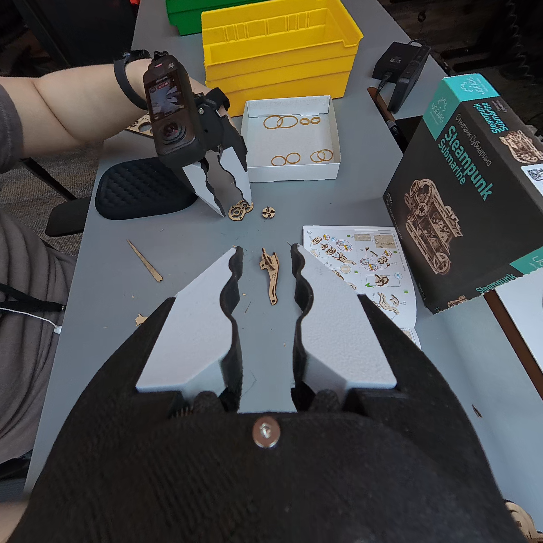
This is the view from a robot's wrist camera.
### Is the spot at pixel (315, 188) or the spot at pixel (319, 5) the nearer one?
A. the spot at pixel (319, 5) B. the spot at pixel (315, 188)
B

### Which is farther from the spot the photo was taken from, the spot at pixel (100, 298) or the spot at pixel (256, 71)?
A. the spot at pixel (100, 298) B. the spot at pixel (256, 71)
B

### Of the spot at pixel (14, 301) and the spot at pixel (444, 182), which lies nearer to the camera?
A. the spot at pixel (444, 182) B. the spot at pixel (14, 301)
A

